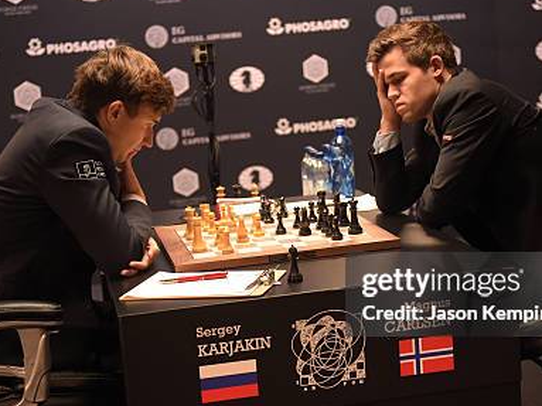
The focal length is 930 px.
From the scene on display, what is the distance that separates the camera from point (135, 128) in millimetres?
2500

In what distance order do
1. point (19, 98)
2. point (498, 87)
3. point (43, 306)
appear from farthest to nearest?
point (19, 98) → point (498, 87) → point (43, 306)

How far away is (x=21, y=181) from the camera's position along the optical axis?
88.2 inches

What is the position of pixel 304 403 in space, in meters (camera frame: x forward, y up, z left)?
(2.09, -0.45, -0.08)

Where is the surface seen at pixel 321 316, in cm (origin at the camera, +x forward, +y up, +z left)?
(207, -25, -11)

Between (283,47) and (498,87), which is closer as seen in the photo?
(498,87)

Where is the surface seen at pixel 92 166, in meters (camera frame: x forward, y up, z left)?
(2.24, 0.09, 0.43)

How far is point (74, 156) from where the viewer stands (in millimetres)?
2222

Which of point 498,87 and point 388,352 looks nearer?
point 388,352

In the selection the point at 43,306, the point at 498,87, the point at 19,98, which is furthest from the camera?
the point at 19,98

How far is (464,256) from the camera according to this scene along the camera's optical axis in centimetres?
229

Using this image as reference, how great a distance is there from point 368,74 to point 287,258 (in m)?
3.15

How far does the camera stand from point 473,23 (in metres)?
5.37

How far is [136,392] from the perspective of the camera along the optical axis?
6.56 ft

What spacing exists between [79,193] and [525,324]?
1.16 meters

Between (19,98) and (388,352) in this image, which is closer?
(388,352)

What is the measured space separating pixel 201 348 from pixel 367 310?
1.26 feet

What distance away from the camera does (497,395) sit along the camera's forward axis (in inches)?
86.5

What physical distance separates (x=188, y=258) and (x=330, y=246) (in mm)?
362

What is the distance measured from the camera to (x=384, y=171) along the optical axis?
2.85 m

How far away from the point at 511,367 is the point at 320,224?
0.65m

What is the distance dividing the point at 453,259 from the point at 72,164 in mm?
948

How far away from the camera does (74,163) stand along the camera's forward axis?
2219 millimetres
